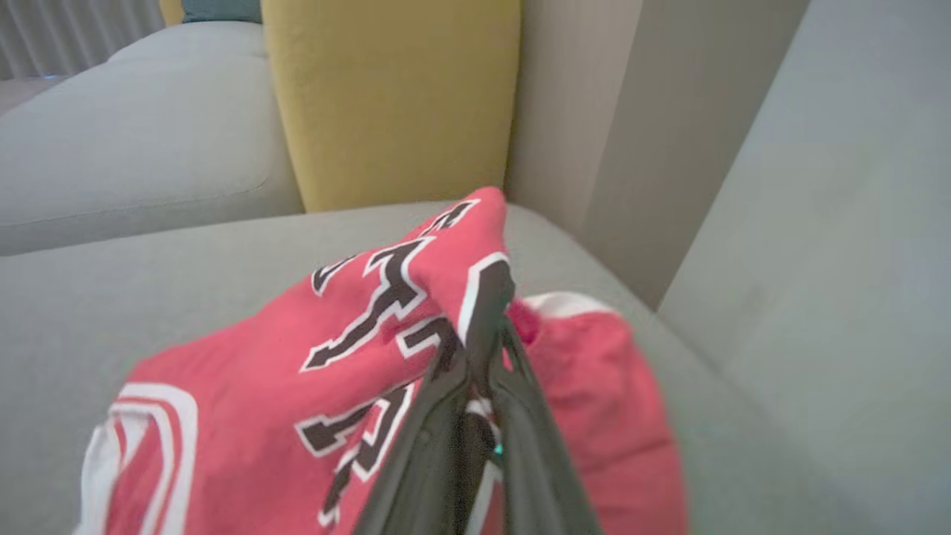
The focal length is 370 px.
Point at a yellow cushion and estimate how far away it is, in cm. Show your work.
Pixel: (393, 96)
Opposite edges: (278, 106), (515, 106)
Size in pixels = 515 - 278 = 237 px
True size: about 30.3 cm
Distance from the camera = focal length * true size / size in pixels = 370 * 30.3 / 237 = 47.3 cm
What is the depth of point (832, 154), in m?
0.39
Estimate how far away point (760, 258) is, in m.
0.48
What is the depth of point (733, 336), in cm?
53.3
